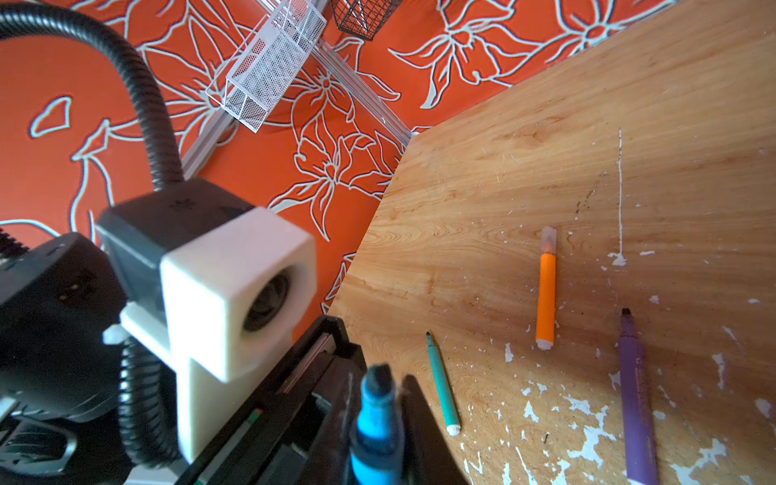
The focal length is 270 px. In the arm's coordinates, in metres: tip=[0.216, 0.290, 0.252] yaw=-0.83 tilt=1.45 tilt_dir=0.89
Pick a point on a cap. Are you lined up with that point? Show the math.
Cap: at (549, 239)
Spot straight below the gripper: (375, 389)
Offset right in the picture ~ 0.056 m
Offset up in the picture ~ 0.205 m
Picture right, in the arm's axes = (cos(yaw), sin(yaw)) = (cos(-0.83), sin(-0.83)) = (0.675, -0.738)
Picture up, in the arm's axes = (-sin(yaw), cos(yaw)) = (0.738, 0.675)
Move = offset right * picture right + offset up * picture up = 0.056 * (0.675, -0.738) + 0.205 * (0.738, 0.675) = (0.189, 0.097) m
Goal = tip + move = (0.216, 0.290) + (0.189, 0.097) = (0.405, 0.387) m
Distance to move = sqrt(0.189**2 + 0.097**2) = 0.212 m
Lined up (within 0.02 m)? 0.212 >= 0.02, so no
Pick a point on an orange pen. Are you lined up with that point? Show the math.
Orange pen: at (546, 298)
Spot straight below the gripper: (375, 389)
Offset right in the picture ~ 0.021 m
Offset up in the picture ~ 0.145 m
Picture right, in the arm's axes = (cos(yaw), sin(yaw)) = (cos(-0.83), sin(-0.83)) = (0.675, -0.738)
Picture up, in the arm's axes = (-sin(yaw), cos(yaw)) = (0.738, 0.675)
Move = offset right * picture right + offset up * picture up = 0.021 * (0.675, -0.738) + 0.145 * (0.738, 0.675) = (0.121, 0.082) m
Goal = tip + move = (0.216, 0.290) + (0.121, 0.082) = (0.337, 0.372) m
Distance to move = sqrt(0.121**2 + 0.082**2) = 0.146 m
Lined up (within 0.02 m)? 0.146 >= 0.02, so no
